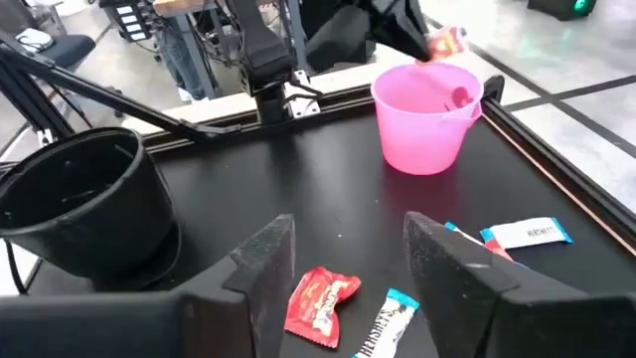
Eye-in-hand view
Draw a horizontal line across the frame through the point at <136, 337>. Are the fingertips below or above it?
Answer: above
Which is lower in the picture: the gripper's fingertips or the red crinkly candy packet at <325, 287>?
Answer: the red crinkly candy packet at <325, 287>
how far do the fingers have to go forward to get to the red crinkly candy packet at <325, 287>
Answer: 0.194 metres
